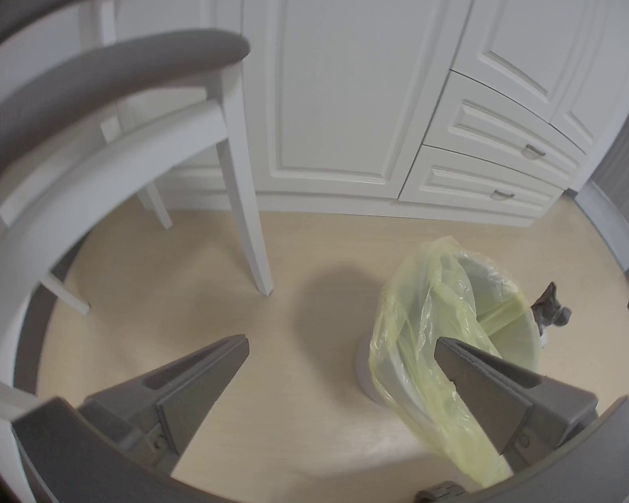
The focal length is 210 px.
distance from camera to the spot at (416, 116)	359 mm
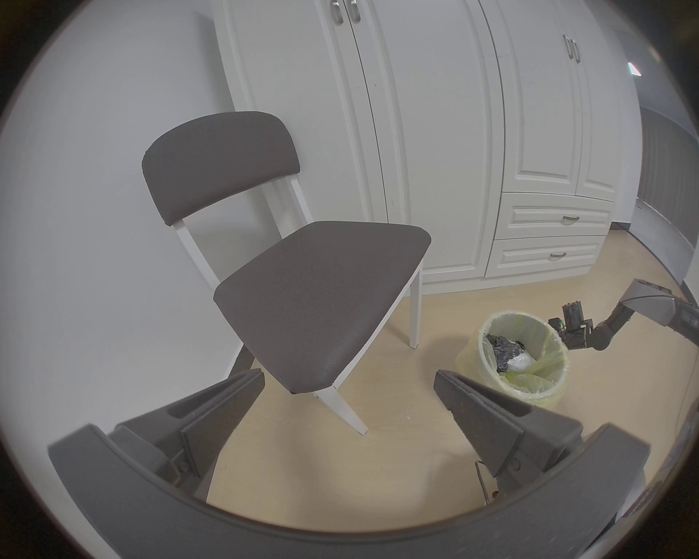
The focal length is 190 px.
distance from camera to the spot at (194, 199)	304 mm
